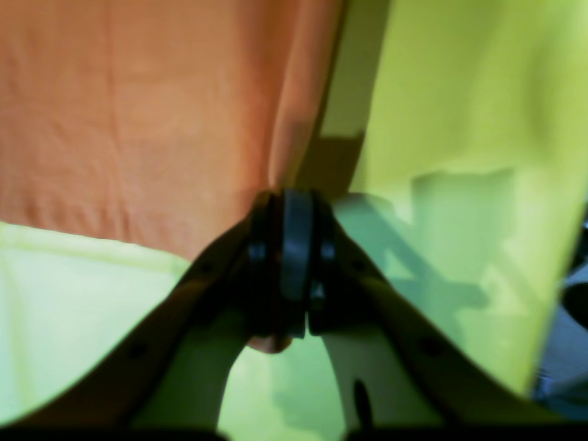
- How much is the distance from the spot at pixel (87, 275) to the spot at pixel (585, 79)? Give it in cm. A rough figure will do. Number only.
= 32
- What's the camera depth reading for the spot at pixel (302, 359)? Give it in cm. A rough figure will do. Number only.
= 21
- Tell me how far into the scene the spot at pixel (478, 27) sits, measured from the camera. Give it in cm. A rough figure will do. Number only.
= 16
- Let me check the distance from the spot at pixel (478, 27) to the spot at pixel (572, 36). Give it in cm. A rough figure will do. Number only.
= 4
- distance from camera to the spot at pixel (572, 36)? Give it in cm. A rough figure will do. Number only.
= 15
